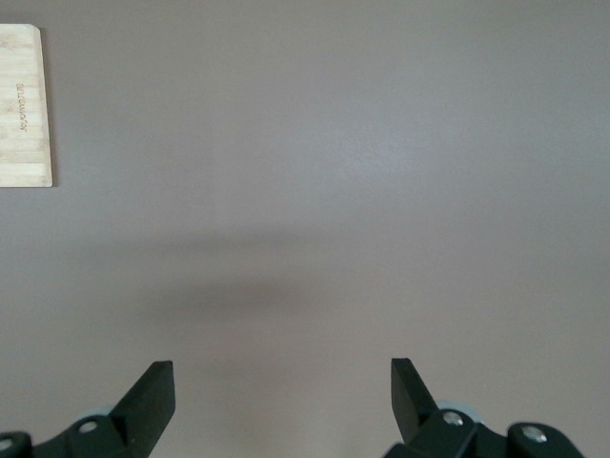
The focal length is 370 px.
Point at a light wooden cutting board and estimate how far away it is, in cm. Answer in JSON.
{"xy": [24, 123], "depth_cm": 55.6}
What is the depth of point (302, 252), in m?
0.594
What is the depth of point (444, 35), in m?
0.556
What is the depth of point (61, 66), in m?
0.562
